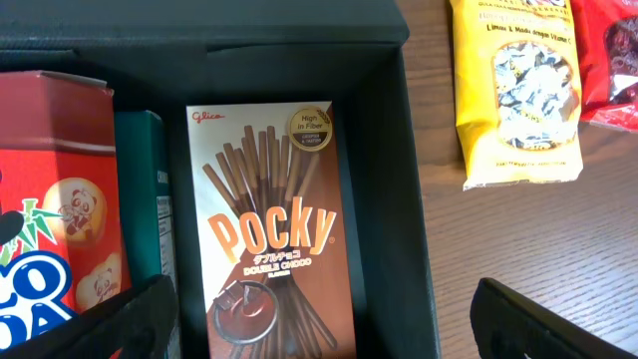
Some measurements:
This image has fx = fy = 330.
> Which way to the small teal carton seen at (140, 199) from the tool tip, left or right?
Left
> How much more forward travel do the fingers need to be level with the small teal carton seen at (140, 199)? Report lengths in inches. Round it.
Approximately 2 in
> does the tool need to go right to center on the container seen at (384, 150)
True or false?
True
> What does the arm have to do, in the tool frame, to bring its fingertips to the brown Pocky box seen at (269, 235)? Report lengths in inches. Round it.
1 in left; 1 in down; 3 in forward
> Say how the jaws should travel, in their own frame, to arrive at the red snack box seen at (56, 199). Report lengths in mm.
75 mm left; 27 mm up; 9 mm forward
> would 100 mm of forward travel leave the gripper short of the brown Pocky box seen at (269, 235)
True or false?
False
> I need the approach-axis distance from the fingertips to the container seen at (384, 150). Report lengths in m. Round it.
Approximately 0.07 m
